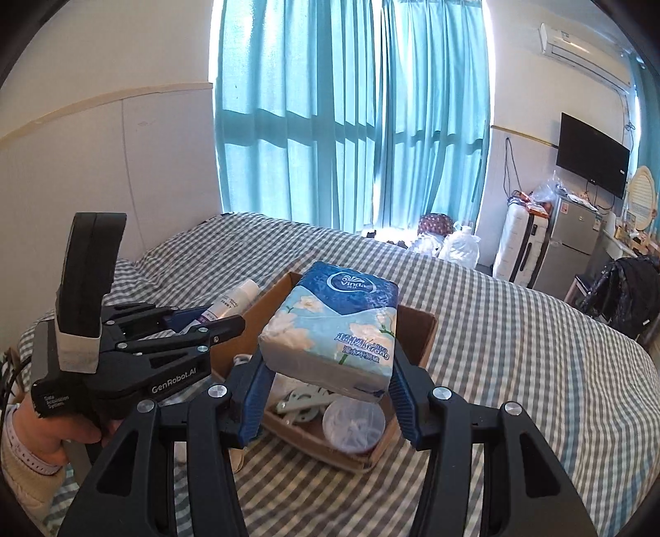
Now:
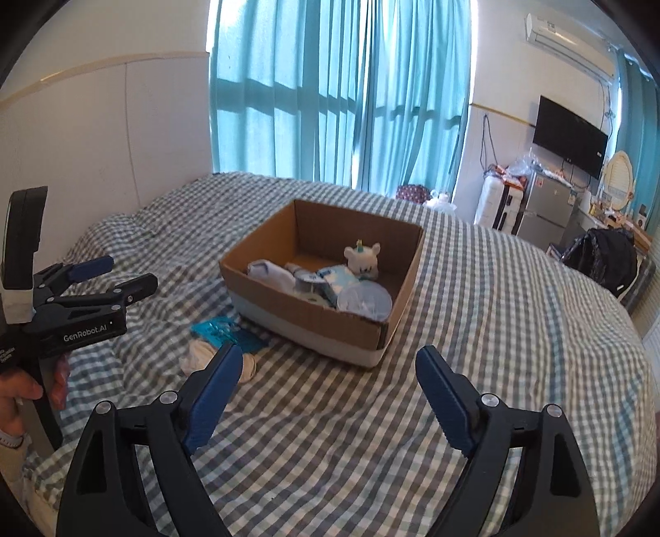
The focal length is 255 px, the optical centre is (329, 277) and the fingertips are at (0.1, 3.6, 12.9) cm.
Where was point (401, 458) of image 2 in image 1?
out of view
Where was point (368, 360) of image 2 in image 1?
[355, 472]
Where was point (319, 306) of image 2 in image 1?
[303, 430]
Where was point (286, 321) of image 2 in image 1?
[270, 428]
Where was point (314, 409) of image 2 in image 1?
[298, 506]
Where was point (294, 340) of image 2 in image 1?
[282, 438]
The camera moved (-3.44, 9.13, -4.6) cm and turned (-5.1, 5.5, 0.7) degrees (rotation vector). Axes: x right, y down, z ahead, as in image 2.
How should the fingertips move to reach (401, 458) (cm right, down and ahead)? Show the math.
In image 1: out of view, so can't triangulate
Depth by eye: about 19.2 cm
Right of the camera: about 7.0 cm
Down from the camera: about 17.4 cm
Offset = (right, down, depth) - fingertips = (7.0, 17.4, 19.2) - (0.1, 3.6, 12.9) = (6.9, 13.8, 6.3) cm
Between the fingers? no
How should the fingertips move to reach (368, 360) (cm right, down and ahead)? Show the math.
In image 1: (355, 472)
Lens distortion: too large to triangulate
Depth by eye: about 27.6 cm
Right of the camera: about 4.4 cm
Down from the camera: about 9.5 cm
Offset = (right, down, depth) - fingertips = (4.4, 9.5, 27.6) - (0.1, 3.6, 12.9) = (4.3, 5.9, 14.7) cm
Between the fingers? no
